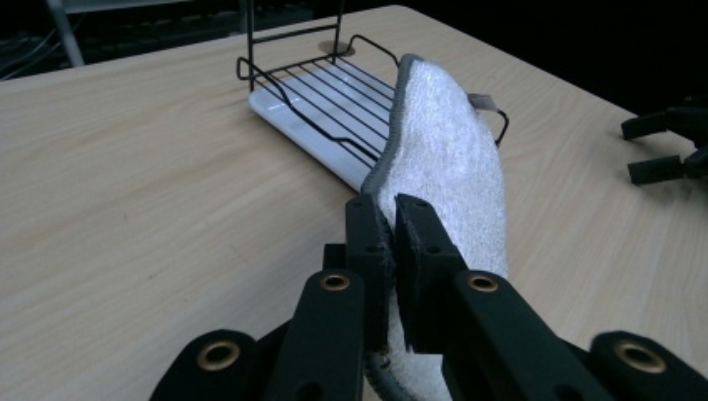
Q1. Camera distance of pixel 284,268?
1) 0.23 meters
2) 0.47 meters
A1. 1

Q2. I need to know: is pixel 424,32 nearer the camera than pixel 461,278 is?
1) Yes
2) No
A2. 2

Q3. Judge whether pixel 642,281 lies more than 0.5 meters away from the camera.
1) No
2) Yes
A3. 1

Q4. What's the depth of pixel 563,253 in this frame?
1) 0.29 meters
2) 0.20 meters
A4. 1

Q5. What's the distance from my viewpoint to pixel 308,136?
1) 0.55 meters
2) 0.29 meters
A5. 2

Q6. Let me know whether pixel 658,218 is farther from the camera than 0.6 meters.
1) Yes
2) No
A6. 2

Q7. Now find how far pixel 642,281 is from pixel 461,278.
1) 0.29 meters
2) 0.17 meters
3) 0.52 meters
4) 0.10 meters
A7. 1

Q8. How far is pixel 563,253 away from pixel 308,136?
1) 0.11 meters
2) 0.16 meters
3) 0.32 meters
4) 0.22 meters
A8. 4

